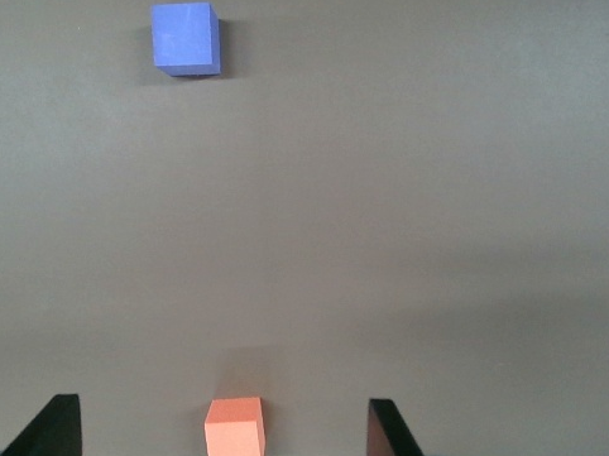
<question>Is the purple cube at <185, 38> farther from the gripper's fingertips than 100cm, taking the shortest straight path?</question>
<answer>no</answer>
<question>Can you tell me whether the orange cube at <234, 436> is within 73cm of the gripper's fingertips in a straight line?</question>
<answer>yes</answer>
